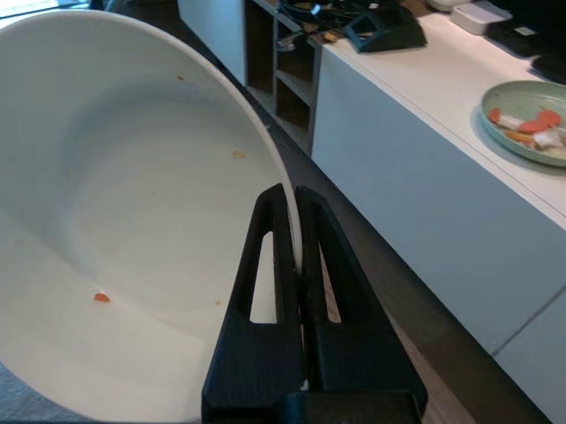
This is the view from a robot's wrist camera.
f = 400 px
- Say the depth of pixel <546, 67>. Reply in plain English.
- About 72.7 cm.
- Work out how far pixel <437, 182> is from pixel <458, 116>. Reply in plain English.
- About 10.8 cm, straight-line.
- Need depth of pixel <437, 182> from the camera. Reply in plain English.
- Depth: 66.4 cm.
- which is deeper pixel <307, 81> or pixel <444, 341>
Reply in plain English.
- Pixel <307, 81> sits farther back.
- Camera distance of pixel <458, 116>? Reply in plain English.
- It's 65.5 cm away.
- Depth reading at pixel <384, 91>? Reply in plain English.
- 70.3 cm or so.
